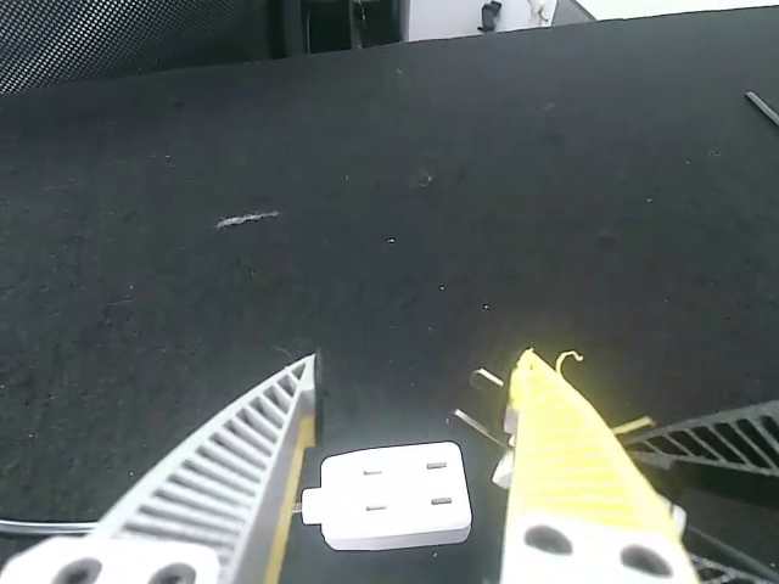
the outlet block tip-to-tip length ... 2.2 inches
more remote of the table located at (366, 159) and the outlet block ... the table
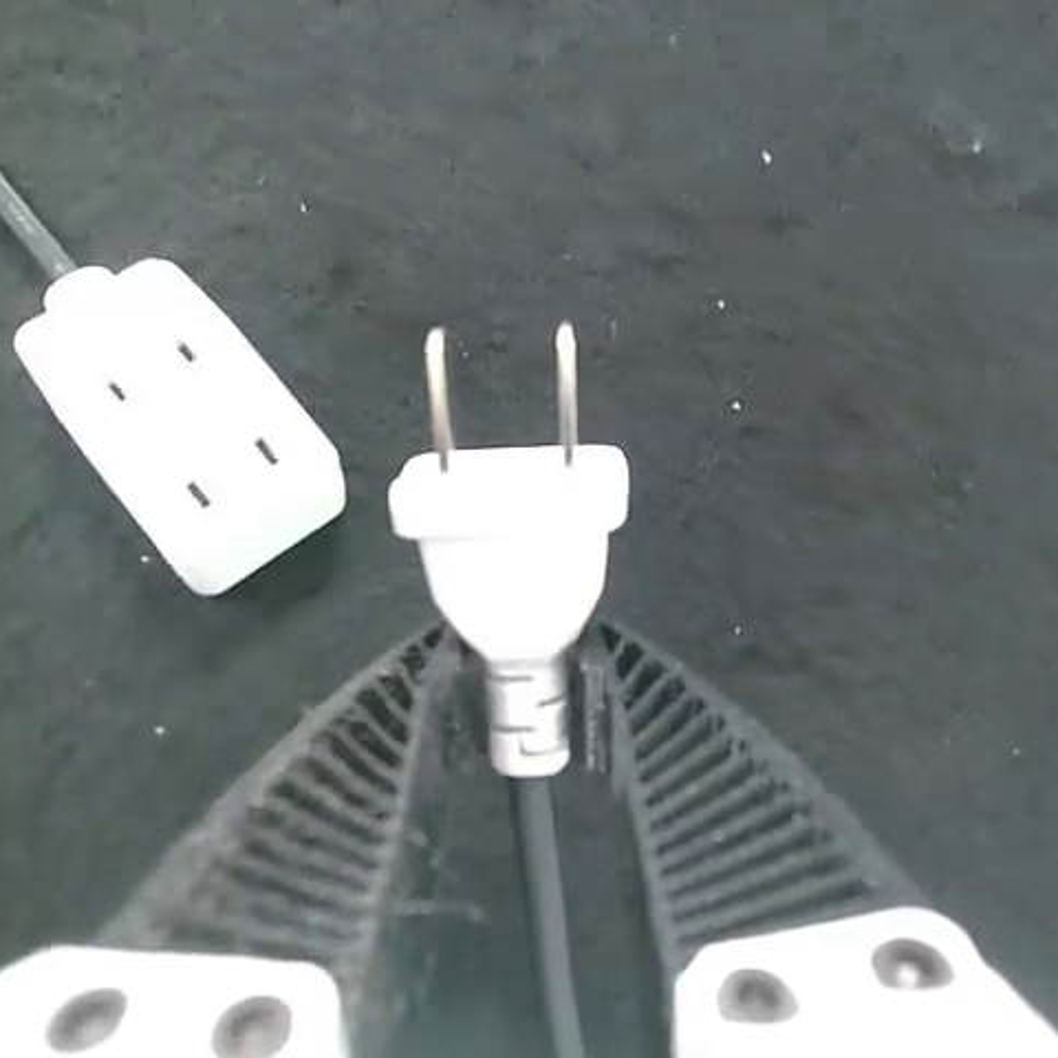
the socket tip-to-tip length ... 2.2 inches
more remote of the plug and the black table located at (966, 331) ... the black table
